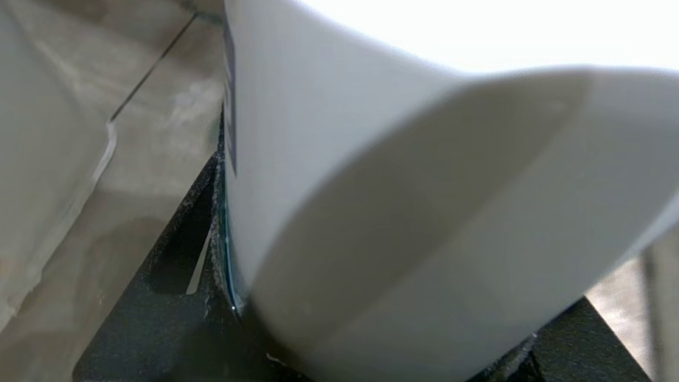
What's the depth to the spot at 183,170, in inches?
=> 12.7 in
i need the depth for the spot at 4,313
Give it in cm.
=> 22.6 cm
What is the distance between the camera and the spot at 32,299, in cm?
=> 23.3 cm
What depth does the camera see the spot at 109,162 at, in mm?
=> 303 mm
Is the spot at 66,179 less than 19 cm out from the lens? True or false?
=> false
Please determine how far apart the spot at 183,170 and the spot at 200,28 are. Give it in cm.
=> 16.4 cm
